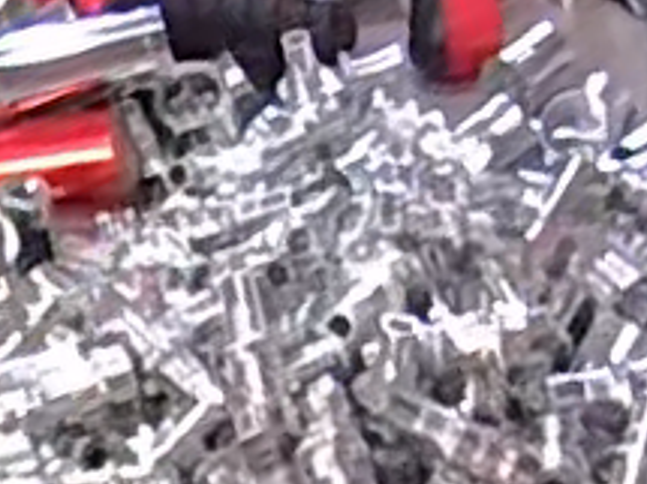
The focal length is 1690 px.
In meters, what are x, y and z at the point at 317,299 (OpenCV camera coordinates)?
(-0.002, 0.018, 0.544)

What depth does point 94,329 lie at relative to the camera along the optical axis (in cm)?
52.3

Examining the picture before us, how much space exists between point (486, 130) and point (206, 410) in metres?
0.194

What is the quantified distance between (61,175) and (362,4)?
9.99 inches

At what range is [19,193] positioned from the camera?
1.956ft

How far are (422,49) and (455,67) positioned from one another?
0.022 m

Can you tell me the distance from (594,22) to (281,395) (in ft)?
1.215

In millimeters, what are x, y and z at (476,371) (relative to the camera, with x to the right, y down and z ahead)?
(48, 40, 526)

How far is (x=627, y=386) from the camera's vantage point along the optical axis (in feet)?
1.743

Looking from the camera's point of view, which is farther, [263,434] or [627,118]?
[627,118]

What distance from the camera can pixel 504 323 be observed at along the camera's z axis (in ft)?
1.714

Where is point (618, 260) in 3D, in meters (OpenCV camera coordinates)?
(0.106, 0.007, 0.601)

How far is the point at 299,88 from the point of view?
2.170 feet

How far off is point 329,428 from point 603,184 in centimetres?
18.1

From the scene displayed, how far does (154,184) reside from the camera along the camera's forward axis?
616mm

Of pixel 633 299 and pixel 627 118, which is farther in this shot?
pixel 627 118

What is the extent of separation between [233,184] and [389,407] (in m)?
0.133

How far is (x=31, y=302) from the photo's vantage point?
554 mm

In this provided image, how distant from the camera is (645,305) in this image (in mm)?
597

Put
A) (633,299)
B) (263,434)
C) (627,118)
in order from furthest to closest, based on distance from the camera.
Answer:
(627,118) > (633,299) > (263,434)

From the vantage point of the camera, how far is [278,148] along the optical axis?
623mm

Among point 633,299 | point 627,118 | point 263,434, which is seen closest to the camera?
point 263,434

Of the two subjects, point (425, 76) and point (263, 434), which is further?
point (425, 76)
